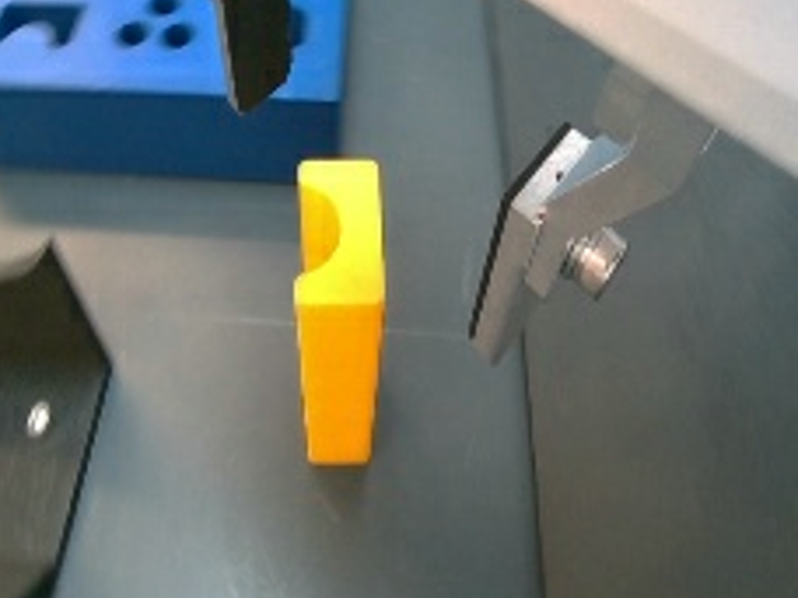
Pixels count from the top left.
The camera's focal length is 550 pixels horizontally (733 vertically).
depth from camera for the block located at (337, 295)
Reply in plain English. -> The block located at (337, 295) has a depth from the camera of 17.4 cm.
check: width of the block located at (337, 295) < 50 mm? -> yep
